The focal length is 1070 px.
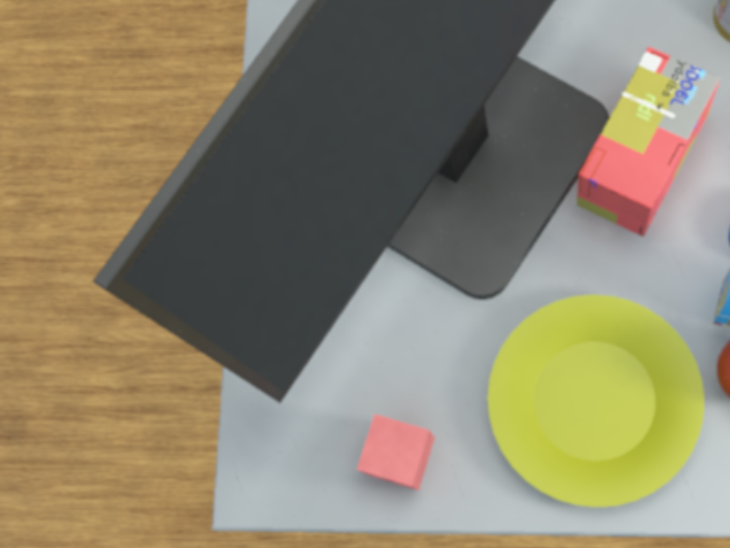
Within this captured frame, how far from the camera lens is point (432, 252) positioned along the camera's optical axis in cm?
96.9

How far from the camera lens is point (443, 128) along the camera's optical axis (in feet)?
2.731

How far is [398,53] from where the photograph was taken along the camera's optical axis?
676mm

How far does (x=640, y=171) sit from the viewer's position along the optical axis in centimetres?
88.6

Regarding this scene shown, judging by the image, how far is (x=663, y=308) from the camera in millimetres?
930

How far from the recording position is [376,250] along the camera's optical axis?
2.792ft

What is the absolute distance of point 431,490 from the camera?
0.921 metres

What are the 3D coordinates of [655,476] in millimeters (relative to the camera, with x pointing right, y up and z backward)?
(242, -169, -879)

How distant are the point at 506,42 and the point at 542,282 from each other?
0.729 feet

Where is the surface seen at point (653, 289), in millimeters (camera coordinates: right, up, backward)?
(255, -13, -936)

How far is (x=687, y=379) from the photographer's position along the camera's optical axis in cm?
89.7

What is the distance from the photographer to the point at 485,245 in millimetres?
963

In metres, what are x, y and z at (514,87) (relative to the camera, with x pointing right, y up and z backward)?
(0.140, 0.174, -1.000)
